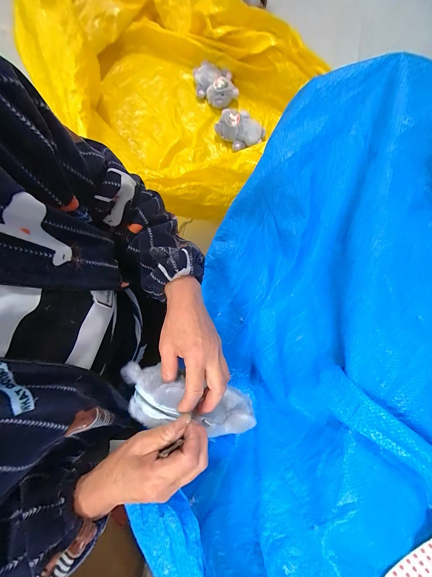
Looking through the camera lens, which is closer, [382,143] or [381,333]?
[381,333]

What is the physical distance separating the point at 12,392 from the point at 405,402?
0.39 m

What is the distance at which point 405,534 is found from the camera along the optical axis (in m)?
0.23

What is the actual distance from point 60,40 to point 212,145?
1.666 ft

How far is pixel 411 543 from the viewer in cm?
23.0

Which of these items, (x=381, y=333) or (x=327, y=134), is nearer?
(x=381, y=333)

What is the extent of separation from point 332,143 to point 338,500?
535 mm

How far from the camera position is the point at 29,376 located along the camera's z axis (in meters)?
0.20

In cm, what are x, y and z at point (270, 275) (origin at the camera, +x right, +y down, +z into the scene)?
(11.0, -2.7, 45.7)

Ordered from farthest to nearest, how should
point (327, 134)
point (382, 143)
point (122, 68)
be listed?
point (122, 68), point (327, 134), point (382, 143)

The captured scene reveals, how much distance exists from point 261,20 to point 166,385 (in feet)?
4.02

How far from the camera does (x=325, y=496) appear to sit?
0.25 metres

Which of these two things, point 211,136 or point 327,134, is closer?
point 327,134

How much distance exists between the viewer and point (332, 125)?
42.5cm

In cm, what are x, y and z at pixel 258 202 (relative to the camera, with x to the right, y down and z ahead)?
(8.3, -16.7, 43.9)

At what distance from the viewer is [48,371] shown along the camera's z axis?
206mm

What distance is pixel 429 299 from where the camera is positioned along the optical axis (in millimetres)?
293

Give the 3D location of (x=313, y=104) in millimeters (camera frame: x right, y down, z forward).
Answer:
(182, -344, 425)

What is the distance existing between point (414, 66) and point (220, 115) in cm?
65.3

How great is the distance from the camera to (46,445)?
207mm

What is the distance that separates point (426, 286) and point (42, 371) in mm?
444

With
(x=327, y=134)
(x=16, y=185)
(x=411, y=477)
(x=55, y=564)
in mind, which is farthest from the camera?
(x=327, y=134)

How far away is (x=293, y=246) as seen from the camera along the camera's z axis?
43.0 centimetres
